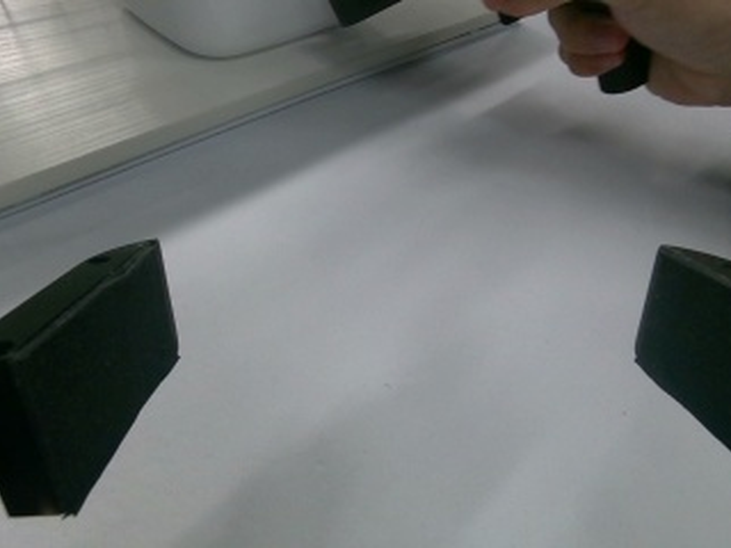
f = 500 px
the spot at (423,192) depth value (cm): 23
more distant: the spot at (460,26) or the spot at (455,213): spot at (460,26)
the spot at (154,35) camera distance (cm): 26
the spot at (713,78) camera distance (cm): 22
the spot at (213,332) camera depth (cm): 17
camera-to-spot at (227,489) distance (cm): 14
